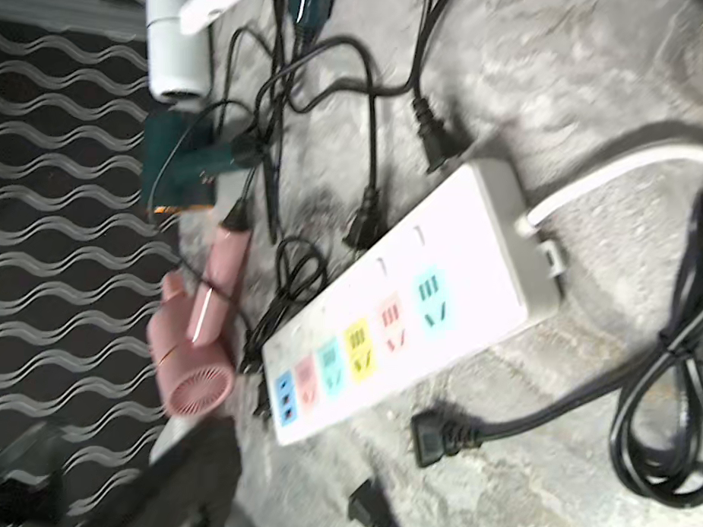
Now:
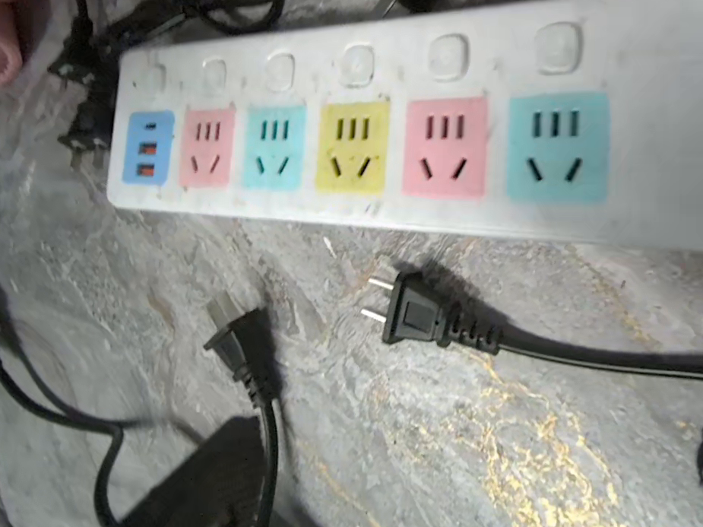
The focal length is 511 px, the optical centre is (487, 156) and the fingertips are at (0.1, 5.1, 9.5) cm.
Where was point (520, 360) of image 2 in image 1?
[494, 444]
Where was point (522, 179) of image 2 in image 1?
[427, 329]
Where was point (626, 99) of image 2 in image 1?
[447, 257]
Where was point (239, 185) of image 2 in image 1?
[326, 400]
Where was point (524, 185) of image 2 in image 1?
[429, 331]
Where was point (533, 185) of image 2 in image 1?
[432, 329]
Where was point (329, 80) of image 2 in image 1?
[341, 314]
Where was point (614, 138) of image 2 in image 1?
[450, 282]
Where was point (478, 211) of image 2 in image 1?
[419, 358]
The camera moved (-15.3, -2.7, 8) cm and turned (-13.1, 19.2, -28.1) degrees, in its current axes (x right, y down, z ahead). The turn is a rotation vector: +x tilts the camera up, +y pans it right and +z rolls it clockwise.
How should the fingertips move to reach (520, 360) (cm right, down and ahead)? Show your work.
In image 1: (494, 444)
Lens distortion: small
Without the rotation = (494, 444) rotated by (13.1, -19.2, 28.1) degrees = (218, 256)
Disparity in x = 218 - 520 = -302 px
Pixels from centre = 218 - 487 = -269 px
Depth = (focal length * move right - pixels from centre * move ahead) / disparity = (511 * (-15.3) - (-269) * 8) / (-302) = (-7818.3 - (-2152)) / (-302) = -5666.3 / (-302) = 18.8 cm
Right of the camera ≈ 1.2 cm
Down from the camera ≈ 7.0 cm
Offset = (right, down, depth) - fingertips = (1.2, 7.0, 18.8) - (0.1, 5.1, 9.5) = (1.1, 1.9, 9.3) cm
Would closing now pinch that exact spot? no
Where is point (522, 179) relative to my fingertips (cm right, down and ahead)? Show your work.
In image 1: (427, 329)
Lens distortion: small
Without the rotation = (427, 329) rotated by (13.1, -19.2, 28.1) degrees = (197, 127)
Disparity in x = 197 - 522 = -325 px
Pixels from centre = 197 - 487 = -290 px
Depth = (focal length * move right - pixels from centre * move ahead) / disparity = (511 * (-15.3) - (-290) * 8) / (-325) = (-7818.3 - (-2320)) / (-325) = -5498.3 / (-325) = 16.9 cm
Right of the camera = (x - centre x) * depth / focal length = (522 - 487) * 16.9 / 511 = 1.2 cm
Down from the camera = (y - centre y) * depth / focal length = (179 - 156) * 16.9 / 511 = 0.8 cm
Offset = (right, down, depth) - fingertips = (1.2, 0.8, 16.9) - (0.1, 5.1, 9.5) = (1.1, -4.3, 7.4) cm
Would closing now pinch that exact spot? no
